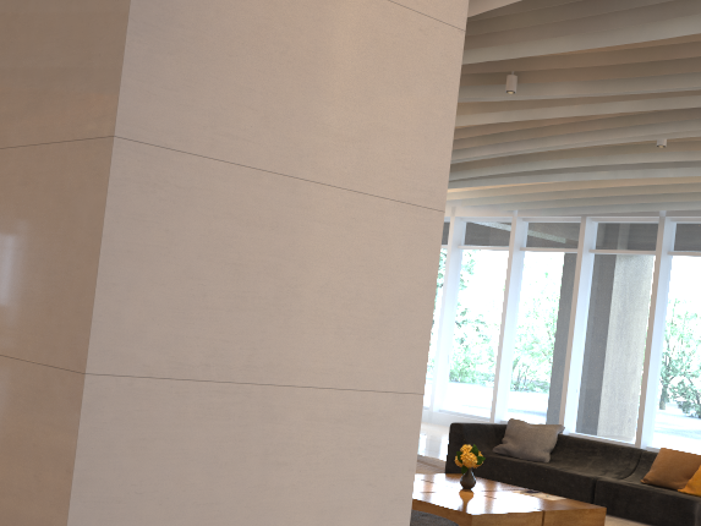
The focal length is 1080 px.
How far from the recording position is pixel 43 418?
9.85 ft

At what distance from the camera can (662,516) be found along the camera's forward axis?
30.2 ft

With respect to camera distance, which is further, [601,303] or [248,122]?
[601,303]

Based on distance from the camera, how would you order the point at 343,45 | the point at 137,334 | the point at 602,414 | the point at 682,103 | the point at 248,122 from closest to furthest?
the point at 137,334 → the point at 248,122 → the point at 343,45 → the point at 682,103 → the point at 602,414

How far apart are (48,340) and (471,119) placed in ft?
25.5

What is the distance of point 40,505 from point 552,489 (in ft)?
25.6

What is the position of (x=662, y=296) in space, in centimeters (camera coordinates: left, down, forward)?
(-441, 47, 1513)

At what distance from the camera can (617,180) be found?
14.6 m

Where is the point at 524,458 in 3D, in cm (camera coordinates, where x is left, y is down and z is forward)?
(-177, 199, 1090)

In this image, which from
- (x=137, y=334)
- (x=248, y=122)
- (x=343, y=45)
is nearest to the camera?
(x=137, y=334)

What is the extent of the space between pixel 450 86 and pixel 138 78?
3.89 ft

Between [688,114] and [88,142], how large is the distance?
7.43 metres

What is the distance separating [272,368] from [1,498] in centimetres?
85

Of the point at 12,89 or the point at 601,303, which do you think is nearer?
the point at 12,89

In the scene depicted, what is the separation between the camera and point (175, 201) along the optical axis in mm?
3017

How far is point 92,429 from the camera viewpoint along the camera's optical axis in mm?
2873

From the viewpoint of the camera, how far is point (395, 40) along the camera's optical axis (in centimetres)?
353

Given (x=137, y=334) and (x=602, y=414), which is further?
(x=602, y=414)

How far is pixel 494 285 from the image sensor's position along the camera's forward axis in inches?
696

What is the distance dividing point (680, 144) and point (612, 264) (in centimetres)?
531

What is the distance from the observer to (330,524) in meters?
3.41

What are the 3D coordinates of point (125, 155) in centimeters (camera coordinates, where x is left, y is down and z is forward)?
(59, -28, 292)

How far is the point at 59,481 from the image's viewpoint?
2.89 m
